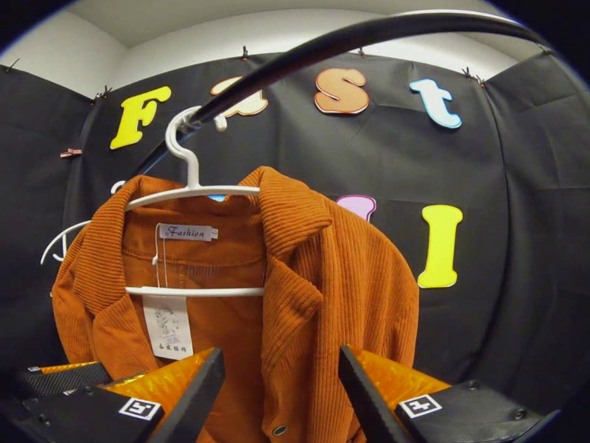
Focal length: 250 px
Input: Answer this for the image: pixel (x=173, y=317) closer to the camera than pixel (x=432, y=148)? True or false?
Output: true
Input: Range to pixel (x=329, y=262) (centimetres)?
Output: 17.1 centimeters
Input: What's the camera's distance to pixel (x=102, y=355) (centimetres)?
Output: 12.7 centimeters
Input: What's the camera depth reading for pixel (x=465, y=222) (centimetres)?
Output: 63.8 centimeters
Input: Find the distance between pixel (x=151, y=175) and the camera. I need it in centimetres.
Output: 73.2 centimeters
